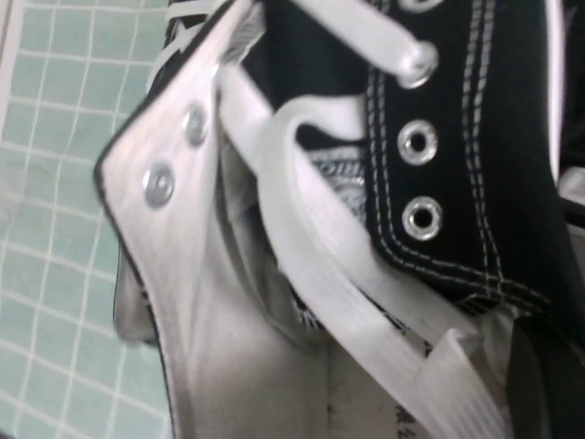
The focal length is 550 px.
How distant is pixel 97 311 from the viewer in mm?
455

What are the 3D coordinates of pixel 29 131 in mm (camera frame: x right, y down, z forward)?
(-230, -77, 511)

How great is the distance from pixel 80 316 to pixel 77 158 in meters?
0.13

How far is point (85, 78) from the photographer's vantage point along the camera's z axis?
481mm

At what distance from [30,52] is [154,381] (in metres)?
0.32

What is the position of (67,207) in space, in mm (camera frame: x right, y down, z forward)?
(-187, -10, 481)

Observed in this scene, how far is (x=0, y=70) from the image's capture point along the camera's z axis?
1.781 feet

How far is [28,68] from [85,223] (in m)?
0.16

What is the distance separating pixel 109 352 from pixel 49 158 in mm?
177

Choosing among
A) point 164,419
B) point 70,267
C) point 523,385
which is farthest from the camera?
point 70,267

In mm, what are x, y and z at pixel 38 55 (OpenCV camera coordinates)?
(-223, -145, 513)

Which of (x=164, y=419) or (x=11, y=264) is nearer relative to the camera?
(x=164, y=419)

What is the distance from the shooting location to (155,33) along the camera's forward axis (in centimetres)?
44.5

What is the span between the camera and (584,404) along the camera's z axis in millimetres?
80

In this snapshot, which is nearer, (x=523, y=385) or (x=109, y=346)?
(x=523, y=385)

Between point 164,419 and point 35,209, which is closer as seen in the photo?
point 164,419

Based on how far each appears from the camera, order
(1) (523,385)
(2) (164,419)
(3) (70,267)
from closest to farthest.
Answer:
(1) (523,385), (2) (164,419), (3) (70,267)

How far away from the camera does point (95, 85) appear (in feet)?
1.55

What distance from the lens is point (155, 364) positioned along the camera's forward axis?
1.377ft

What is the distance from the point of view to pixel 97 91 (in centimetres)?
47.2

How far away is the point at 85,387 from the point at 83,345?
0.03 metres

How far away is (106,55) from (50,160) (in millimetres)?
103

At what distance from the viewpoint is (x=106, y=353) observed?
0.45m
